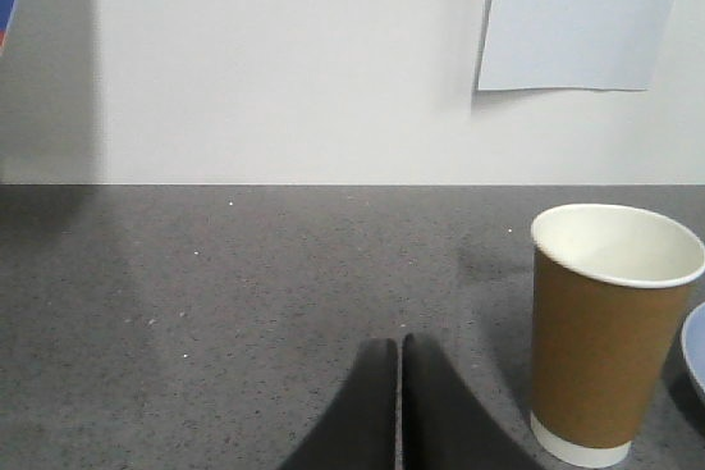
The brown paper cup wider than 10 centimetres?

nope

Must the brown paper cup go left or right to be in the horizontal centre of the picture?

left

